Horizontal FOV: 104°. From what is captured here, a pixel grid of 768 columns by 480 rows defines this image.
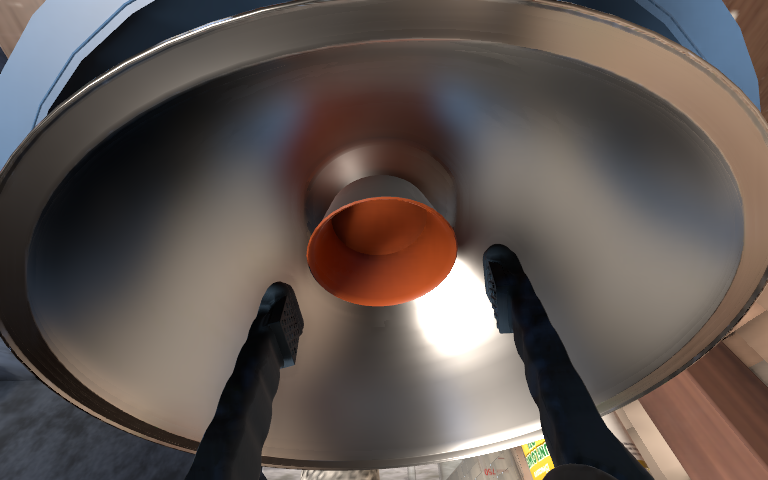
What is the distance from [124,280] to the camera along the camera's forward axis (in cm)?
12.6

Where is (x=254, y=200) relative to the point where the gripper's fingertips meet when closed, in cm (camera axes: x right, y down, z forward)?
(-7.9, -5.1, 0.4)

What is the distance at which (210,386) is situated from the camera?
0.179 meters

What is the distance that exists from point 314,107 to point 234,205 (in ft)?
0.242

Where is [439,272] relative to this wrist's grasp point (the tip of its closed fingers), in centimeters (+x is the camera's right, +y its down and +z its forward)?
(3.4, -0.6, 2.9)

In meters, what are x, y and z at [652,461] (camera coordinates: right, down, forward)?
(0.287, 0.237, 0.325)

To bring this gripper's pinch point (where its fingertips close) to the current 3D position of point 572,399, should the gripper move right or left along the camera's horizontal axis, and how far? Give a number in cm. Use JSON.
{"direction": "right", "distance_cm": 4.5}

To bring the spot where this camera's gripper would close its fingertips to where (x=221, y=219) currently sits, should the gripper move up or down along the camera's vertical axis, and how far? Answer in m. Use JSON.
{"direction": "up", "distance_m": 0.039}

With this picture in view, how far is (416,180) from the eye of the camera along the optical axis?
8.06 inches

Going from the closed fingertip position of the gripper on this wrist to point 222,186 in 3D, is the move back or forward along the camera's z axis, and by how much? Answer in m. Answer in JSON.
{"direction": "back", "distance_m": 0.020}

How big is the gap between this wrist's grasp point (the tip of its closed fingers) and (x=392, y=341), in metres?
0.098

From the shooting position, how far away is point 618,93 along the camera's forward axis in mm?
70

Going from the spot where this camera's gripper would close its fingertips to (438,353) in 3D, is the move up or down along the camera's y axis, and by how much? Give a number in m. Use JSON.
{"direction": "down", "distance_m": 0.063}

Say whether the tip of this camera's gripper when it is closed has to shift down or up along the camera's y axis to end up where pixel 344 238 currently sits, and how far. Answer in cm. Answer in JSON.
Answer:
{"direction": "up", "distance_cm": 2.9}

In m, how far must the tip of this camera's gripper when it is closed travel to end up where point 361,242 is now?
0.065

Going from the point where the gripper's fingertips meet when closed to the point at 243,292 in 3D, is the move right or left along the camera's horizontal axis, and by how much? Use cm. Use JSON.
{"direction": "left", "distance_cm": 9.7}

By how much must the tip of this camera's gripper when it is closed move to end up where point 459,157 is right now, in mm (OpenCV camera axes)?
(43, -78, 10)

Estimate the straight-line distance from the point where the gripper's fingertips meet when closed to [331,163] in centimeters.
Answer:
8.7

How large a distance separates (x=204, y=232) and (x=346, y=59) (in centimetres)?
12.1

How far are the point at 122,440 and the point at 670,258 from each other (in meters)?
2.429
